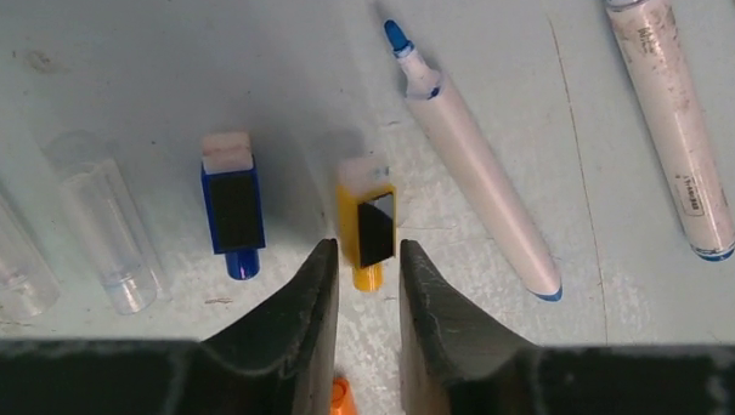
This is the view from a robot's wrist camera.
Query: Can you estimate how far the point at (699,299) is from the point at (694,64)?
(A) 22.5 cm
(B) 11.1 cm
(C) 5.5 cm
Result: B
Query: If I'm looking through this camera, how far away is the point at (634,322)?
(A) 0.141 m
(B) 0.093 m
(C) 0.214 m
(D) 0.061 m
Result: C
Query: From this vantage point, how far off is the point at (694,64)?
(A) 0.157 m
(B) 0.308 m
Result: A
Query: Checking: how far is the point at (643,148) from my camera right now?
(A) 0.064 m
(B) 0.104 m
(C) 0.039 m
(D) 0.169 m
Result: D
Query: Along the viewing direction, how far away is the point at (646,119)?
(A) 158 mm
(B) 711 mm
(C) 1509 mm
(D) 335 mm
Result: A
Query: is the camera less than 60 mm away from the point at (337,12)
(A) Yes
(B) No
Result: B
